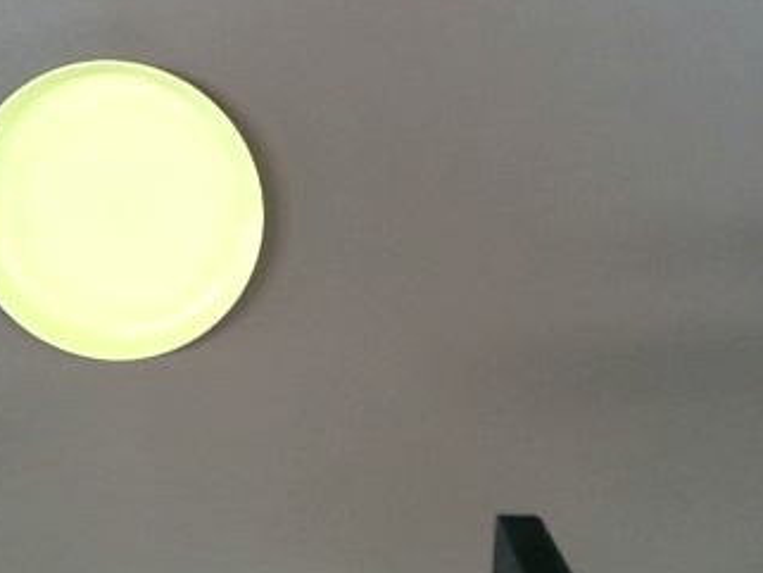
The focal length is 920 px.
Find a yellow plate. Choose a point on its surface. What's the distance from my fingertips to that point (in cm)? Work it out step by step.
Where the fingertips would meet: at (233, 538), depth ~ 16.4 cm
Yellow plate: at (112, 208), depth ~ 56.5 cm
Ahead = object depth - fingertip depth = 56.5 - 16.4 = 40.1 cm
Right of the fingertips ~ -10.0 cm
Down from the fingertips ~ -5.7 cm
Distance = sqrt(ahead**2 + right**2 + down**2) = sqrt(40.1**2 + (-10.0)**2 + (-5.7)**2) = 41.7 cm
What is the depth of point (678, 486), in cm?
57.8
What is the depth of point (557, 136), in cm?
55.1
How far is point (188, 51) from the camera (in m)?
0.555
